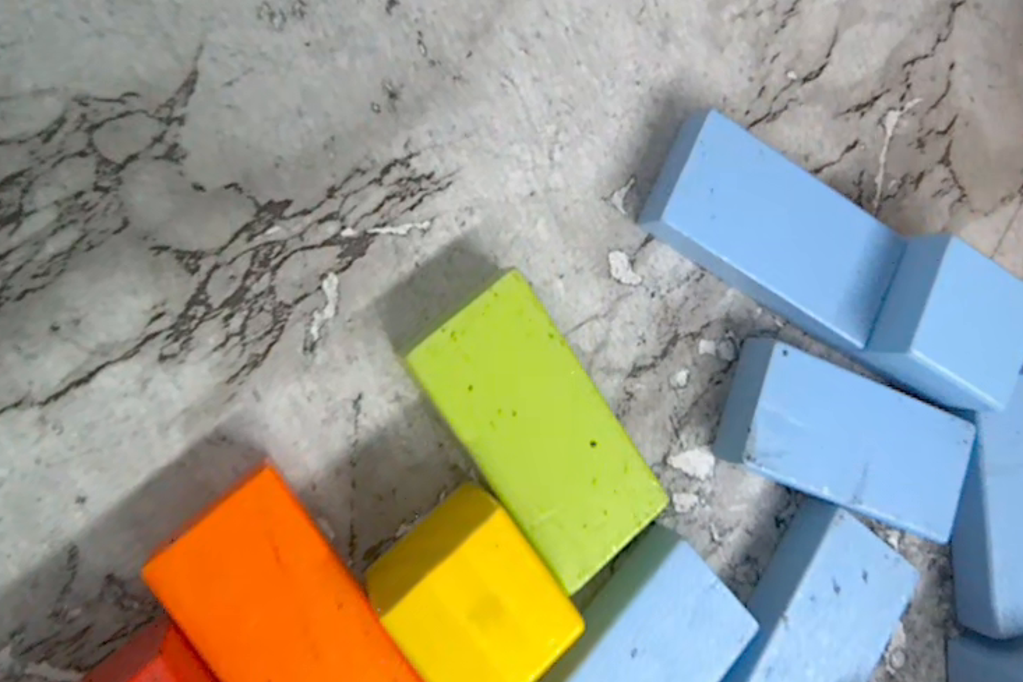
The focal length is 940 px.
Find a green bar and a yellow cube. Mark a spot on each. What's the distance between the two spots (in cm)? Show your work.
Green bar: at (494, 366), depth: about 19.2 cm
Yellow cube: at (476, 610), depth: about 17.4 cm
Offset across the image: about 4.0 cm
Depth offset = 19.2 - 17.4 = 1.8 cm
Distance = sqrt(offset across the image^2 + depth offset^2) = sqrt(4.0^2 + 1.8^2) = 4.4 cm
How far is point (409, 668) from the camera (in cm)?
18.3
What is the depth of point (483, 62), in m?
0.21
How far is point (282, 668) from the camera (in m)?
0.18
